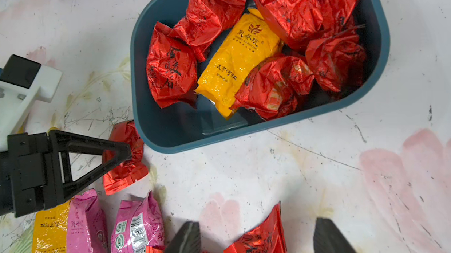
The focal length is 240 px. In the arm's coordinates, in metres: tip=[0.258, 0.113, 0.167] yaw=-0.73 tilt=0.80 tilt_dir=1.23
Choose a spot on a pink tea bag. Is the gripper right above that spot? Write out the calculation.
Pink tea bag: at (137, 232)
Where the gripper would land: (315, 192)
Gap right in the image ≈ -0.194 m
Gap up in the image ≈ -0.046 m
Image right, in the arm's axes = (cos(yaw), sin(yaw)) = (cos(-0.73), sin(-0.73)) = (0.745, -0.667)
Image up, in the arm's axes = (-sin(yaw), cos(yaw)) = (0.667, 0.745)
Move = gap right · image right + gap up · image up = -0.194 · (0.745, -0.667) + (-0.046) · (0.667, 0.745) = (-0.175, 0.095) m
Goal = tip + move = (0.258, 0.113) + (-0.175, 0.095) = (0.083, 0.208) m
Length of the move = √((-0.175)² + 0.095²) = 0.199 m
Lined up (within 0.02 m)? 0.199 ≥ 0.02, so no
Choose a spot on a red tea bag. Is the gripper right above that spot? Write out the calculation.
Red tea bag: at (171, 61)
Where the gripper would land: (315, 192)
Gap right in the image ≈ -0.149 m
Gap up in the image ≈ 0.130 m
Image right, in the arm's axes = (cos(yaw), sin(yaw)) = (cos(-0.73), sin(-0.73)) = (0.745, -0.667)
Image up, in the arm's axes = (-sin(yaw), cos(yaw)) = (0.667, 0.745)
Move = gap right · image right + gap up · image up = -0.149 · (0.745, -0.667) + 0.130 · (0.667, 0.745) = (-0.024, 0.196) m
Goal = tip + move = (0.258, 0.113) + (-0.024, 0.196) = (0.234, 0.309) m
Length of the move = √((-0.024)² + 0.196²) = 0.197 m
Lined up (within 0.02 m)? 0.197 ≥ 0.02, so no
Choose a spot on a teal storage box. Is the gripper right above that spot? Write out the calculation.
Teal storage box: at (178, 128)
Where the gripper would land: (315, 192)
Gap right in the image ≈ -0.150 m
Gap up in the image ≈ 0.061 m
Image right, in the arm's axes = (cos(yaw), sin(yaw)) = (cos(-0.73), sin(-0.73)) = (0.745, -0.667)
Image up, in the arm's axes = (-sin(yaw), cos(yaw)) = (0.667, 0.745)
Move = gap right · image right + gap up · image up = -0.150 · (0.745, -0.667) + 0.061 · (0.667, 0.745) = (-0.071, 0.145) m
Goal = tip + move = (0.258, 0.113) + (-0.071, 0.145) = (0.187, 0.258) m
Length of the move = √((-0.071)² + 0.145²) = 0.161 m
Lined up (within 0.02 m)? 0.161 ≥ 0.02, so no
